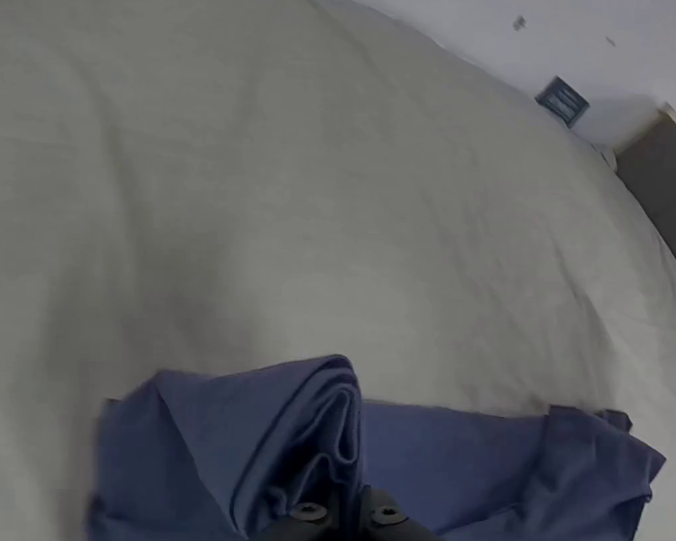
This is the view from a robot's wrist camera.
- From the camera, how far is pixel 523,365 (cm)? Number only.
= 34.6
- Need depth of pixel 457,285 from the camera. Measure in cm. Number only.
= 35.8
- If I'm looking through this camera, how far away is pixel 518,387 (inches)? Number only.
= 12.9
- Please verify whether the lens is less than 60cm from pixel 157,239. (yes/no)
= Yes
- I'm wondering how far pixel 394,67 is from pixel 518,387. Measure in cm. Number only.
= 55.0
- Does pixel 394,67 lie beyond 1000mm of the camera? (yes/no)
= No
